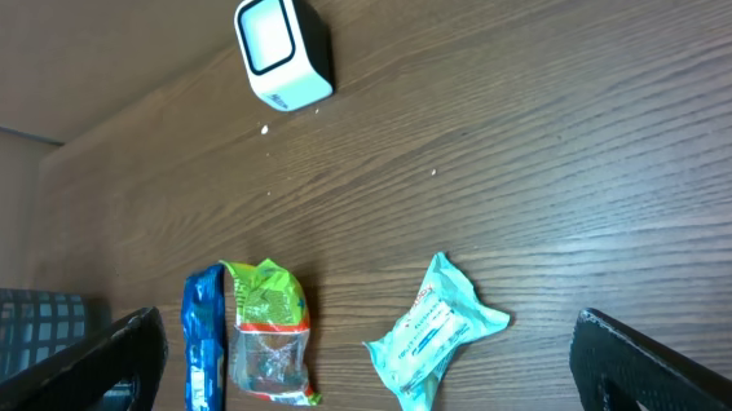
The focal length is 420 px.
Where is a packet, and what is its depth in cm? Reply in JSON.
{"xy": [445, 321], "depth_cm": 34.0}
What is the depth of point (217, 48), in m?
0.668
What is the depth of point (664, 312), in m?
0.296
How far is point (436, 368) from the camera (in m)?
0.349
